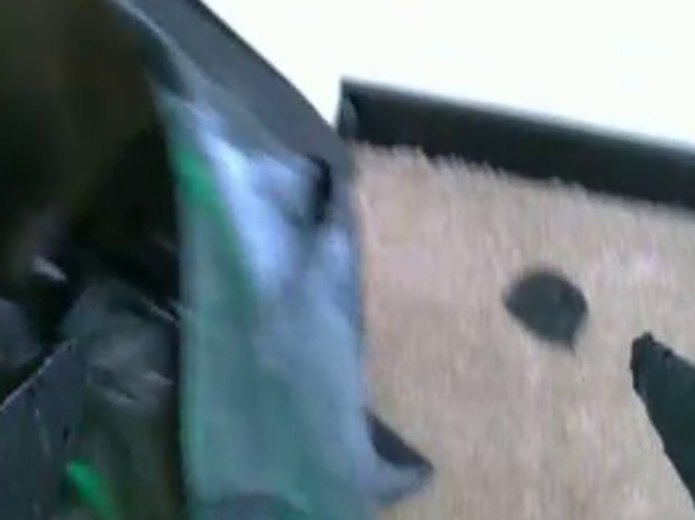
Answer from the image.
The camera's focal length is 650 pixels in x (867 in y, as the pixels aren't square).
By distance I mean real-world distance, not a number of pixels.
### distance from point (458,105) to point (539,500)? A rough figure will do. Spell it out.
Twenty-six centimetres

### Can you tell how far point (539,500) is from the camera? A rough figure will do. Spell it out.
Forty-six centimetres

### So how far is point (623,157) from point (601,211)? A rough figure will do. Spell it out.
Six centimetres

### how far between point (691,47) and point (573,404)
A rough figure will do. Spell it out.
Twenty-two centimetres

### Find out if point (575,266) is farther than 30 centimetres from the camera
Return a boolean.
True

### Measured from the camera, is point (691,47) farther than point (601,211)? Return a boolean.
False

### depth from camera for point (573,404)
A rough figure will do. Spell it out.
Fifty-one centimetres

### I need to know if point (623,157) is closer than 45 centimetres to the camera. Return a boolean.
False

